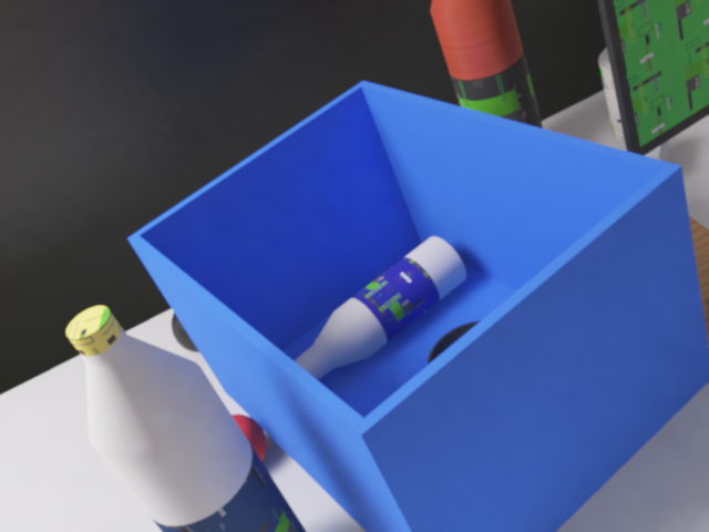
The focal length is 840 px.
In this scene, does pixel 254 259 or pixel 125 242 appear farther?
pixel 125 242

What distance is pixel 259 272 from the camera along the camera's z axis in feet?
2.95

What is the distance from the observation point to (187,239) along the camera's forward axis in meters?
0.84

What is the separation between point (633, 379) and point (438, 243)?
0.30 meters

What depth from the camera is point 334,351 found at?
0.85 metres

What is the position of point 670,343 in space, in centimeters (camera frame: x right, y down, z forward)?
(24.9, 6.1, 66.5)

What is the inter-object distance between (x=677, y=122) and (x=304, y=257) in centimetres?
40.1

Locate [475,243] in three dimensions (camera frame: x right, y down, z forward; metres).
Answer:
(0.130, -0.024, 0.902)

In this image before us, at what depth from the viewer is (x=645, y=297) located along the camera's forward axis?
0.62 metres

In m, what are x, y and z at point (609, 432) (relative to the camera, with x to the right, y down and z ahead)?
(0.199, 0.130, 0.657)

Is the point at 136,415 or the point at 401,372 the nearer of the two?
the point at 136,415

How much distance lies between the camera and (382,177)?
950mm

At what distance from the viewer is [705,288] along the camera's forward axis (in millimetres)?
801

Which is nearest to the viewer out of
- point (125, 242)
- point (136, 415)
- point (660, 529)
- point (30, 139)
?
point (136, 415)

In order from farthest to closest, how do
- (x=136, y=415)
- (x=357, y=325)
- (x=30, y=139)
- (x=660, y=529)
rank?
(x=30, y=139) → (x=357, y=325) → (x=660, y=529) → (x=136, y=415)

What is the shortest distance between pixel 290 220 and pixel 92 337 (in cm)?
39.7

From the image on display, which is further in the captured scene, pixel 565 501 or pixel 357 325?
pixel 357 325

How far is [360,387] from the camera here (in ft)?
2.82

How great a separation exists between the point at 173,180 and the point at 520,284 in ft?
2.01

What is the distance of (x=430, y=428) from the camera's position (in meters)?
0.54

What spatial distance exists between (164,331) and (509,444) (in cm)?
59.4

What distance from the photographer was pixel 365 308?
2.831 feet

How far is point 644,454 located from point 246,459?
1.061ft
